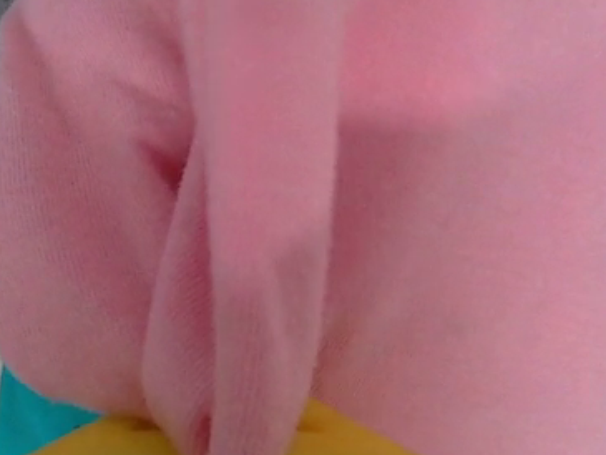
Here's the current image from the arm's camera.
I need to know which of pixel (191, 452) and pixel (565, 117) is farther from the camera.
Pixel (565, 117) is more distant.
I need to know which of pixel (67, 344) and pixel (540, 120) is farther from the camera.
Pixel (540, 120) is more distant.
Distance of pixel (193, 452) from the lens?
Maybe 7.2 cm.
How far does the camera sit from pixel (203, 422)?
About 7.2 cm.
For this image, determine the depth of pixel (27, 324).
Approximately 8.6 cm.
